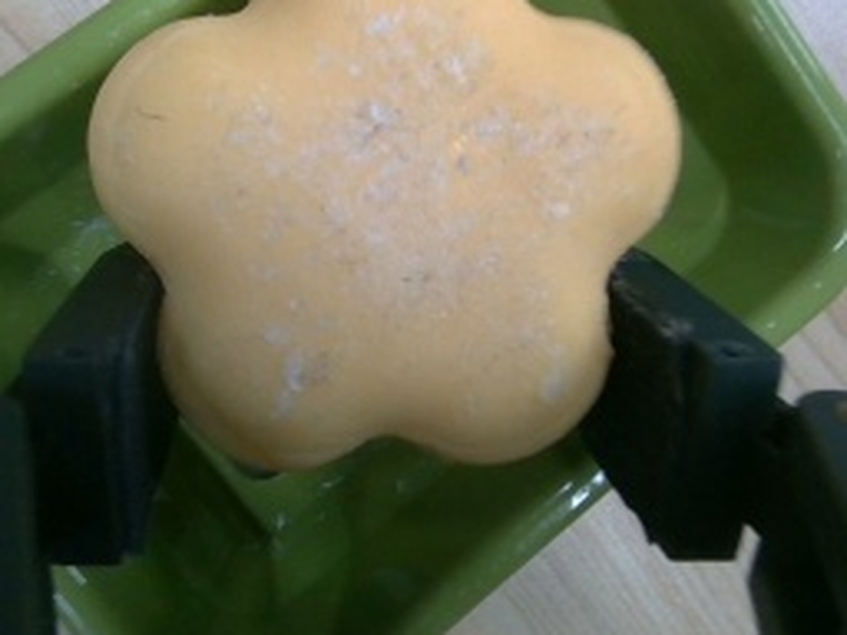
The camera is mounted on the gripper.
grip width for the soap:
0.060 m
farther from viewpoint the green dish vs the soap:
the green dish
